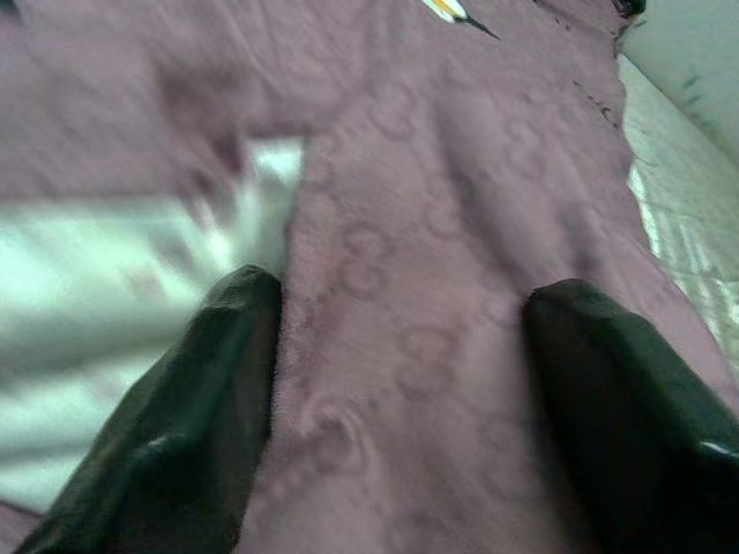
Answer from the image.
<question>I want to know how far the pale striped underside at (126, 289) is from the camera. Measure in inches.</question>
<answer>3.4</answer>
<question>What distance is the spot at (378, 344) from the camera at (inches)?</question>
<answer>3.7</answer>
<question>How far back from the spot at (194, 327) is the spot at (594, 267) along the optical axis (inches)?</question>
<answer>2.0</answer>
<question>The spot at (134, 332) and the spot at (396, 173): which is further from the camera?</question>
<answer>spot at (396, 173)</answer>
<question>Under 10 inches from the camera, the spot at (524, 20)? Write 1 for yes and 0 for no.</question>
<answer>0</answer>
<question>Estimate how far from the lens the spot at (508, 142) is. Measure in inches.</question>
<answer>5.4</answer>
